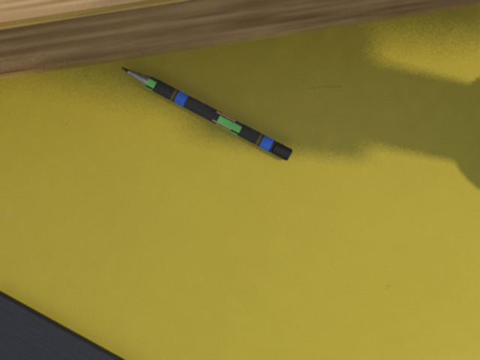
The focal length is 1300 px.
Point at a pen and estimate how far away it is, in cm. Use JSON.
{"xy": [212, 115], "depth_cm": 86.5}
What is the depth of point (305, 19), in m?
0.86
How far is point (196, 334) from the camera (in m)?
0.86
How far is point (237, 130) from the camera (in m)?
0.86
